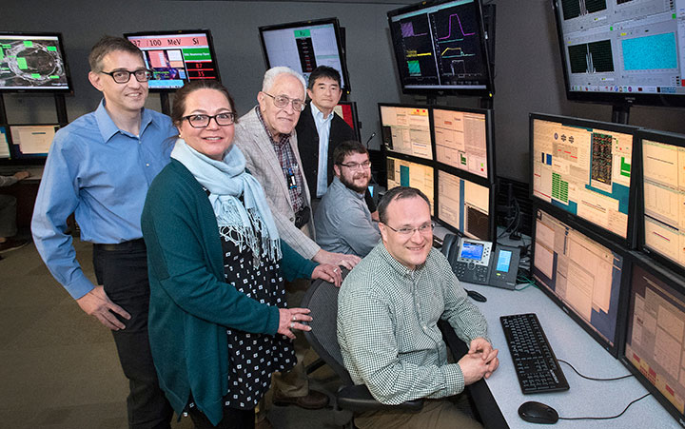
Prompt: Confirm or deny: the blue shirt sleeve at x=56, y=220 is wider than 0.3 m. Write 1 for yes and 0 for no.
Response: 0

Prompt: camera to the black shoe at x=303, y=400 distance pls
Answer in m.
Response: Approx. 2.63 m

